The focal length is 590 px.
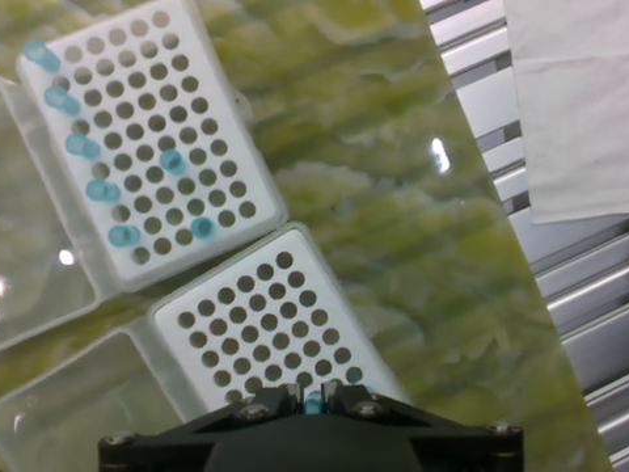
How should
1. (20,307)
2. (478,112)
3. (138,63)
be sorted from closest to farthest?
(138,63) → (20,307) → (478,112)

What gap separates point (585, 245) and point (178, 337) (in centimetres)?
24.1

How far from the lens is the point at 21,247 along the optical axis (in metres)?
0.322

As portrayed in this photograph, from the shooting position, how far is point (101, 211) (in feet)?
0.891

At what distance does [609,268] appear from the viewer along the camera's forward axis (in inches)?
13.96

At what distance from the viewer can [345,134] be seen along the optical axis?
1.110 feet

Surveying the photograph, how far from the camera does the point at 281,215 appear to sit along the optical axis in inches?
11.25

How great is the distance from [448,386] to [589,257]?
0.114 meters

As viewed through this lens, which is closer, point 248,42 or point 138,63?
point 138,63

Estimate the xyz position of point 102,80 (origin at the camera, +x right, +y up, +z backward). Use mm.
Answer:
(-96, 71, -271)

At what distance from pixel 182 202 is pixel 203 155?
2.4cm

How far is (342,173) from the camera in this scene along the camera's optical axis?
1.109 ft

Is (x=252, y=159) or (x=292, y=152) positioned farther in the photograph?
(x=292, y=152)

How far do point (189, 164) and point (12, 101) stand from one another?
0.300 ft

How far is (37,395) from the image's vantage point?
323 millimetres

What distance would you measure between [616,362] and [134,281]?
281 millimetres

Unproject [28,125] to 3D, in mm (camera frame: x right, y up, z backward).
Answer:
(-139, 54, -291)

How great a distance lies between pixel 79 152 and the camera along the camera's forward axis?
26.8cm

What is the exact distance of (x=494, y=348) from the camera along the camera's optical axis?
34.5cm

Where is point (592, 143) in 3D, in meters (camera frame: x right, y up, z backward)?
(0.166, 0.055, -0.352)

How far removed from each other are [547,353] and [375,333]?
0.103 m

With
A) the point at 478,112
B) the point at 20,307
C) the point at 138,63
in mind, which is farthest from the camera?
the point at 478,112

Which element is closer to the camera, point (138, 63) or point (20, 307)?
point (138, 63)
